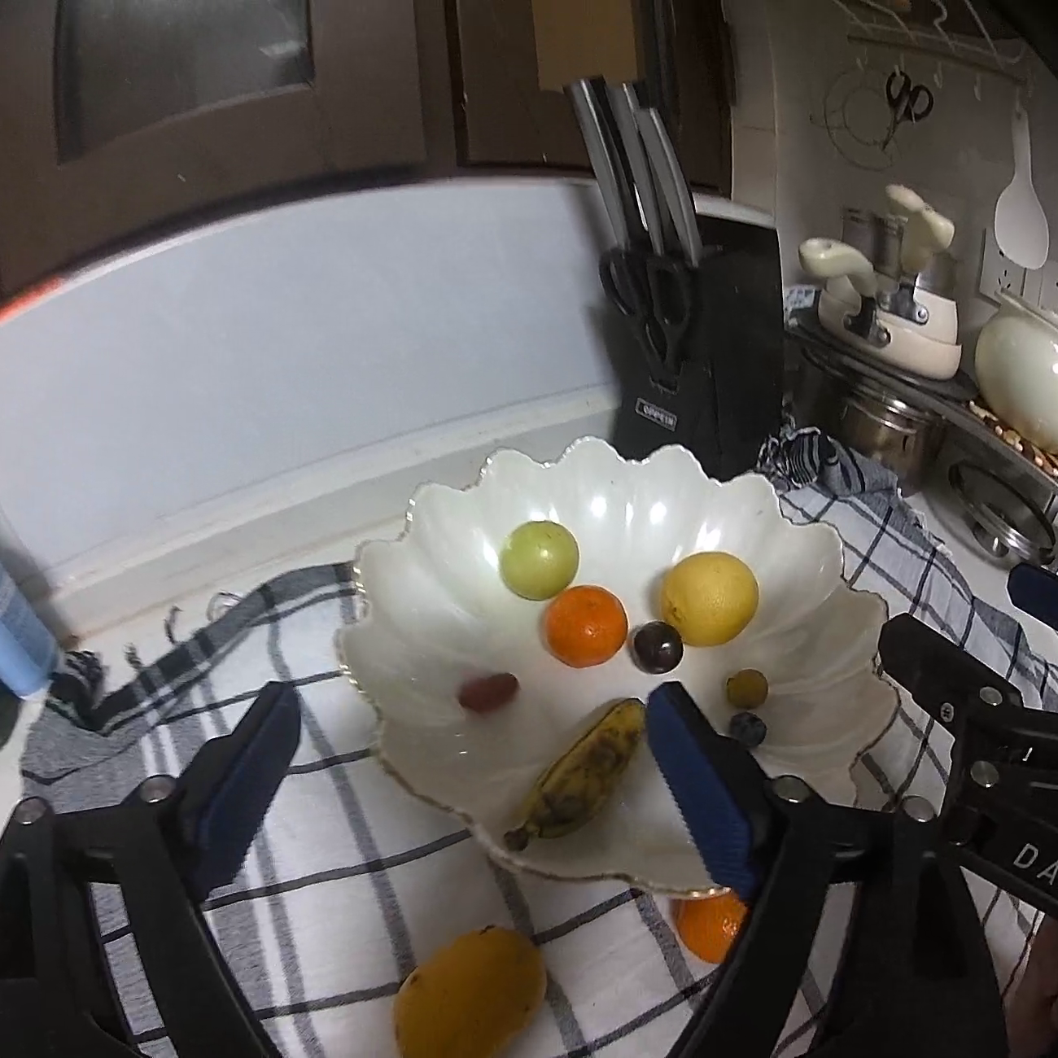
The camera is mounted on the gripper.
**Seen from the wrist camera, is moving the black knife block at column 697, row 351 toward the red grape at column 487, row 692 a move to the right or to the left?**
left

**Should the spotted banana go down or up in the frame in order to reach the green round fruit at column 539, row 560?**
up

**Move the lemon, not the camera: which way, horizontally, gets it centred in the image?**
left

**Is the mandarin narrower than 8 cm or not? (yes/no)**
yes

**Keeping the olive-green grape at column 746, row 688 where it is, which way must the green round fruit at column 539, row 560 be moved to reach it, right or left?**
right

